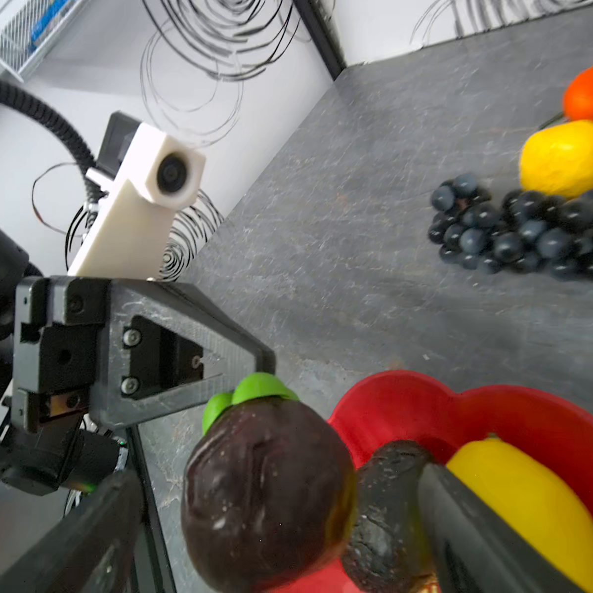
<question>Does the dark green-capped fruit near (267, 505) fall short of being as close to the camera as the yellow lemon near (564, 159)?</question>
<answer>No.</answer>
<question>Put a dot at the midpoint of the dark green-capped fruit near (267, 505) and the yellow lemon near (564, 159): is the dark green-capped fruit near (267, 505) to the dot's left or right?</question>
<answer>Left.</answer>
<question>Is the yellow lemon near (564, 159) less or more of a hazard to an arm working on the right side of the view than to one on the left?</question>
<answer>More.</answer>
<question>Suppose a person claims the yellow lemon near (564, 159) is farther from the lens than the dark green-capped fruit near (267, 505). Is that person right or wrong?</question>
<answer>Right.</answer>
